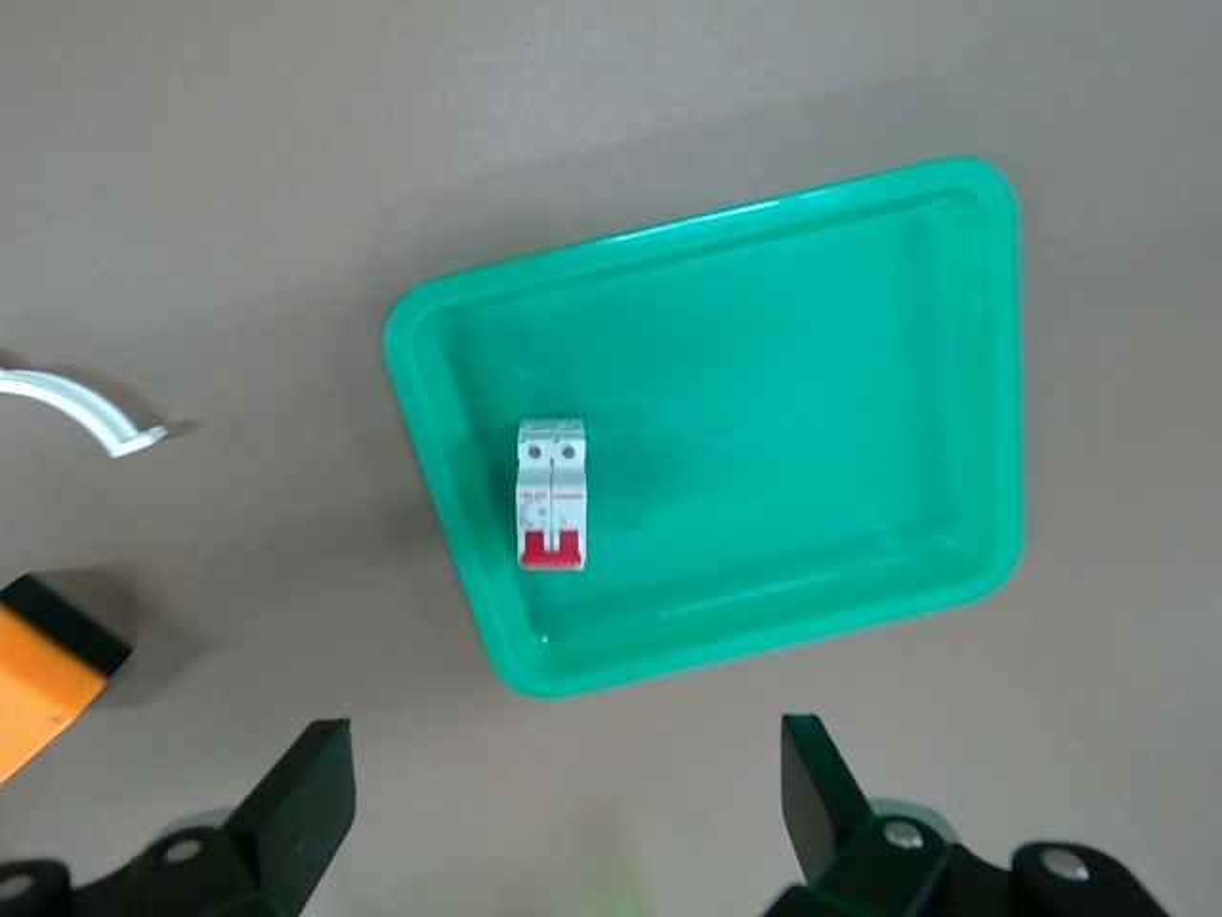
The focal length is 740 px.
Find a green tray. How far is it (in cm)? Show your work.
Position in the image: (787, 371)
Endpoints: (436, 503), (1018, 366)
Size in the image = √((1018 - 436)² + (503 - 366)²) = 598 px
Real size ≈ 33.5 cm
Depth = focal length · real size / size in the image = 740 · 33.5 / 598 = 41.5 cm
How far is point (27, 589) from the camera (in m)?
0.432
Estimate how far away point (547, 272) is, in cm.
37.6
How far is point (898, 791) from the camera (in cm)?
55.4
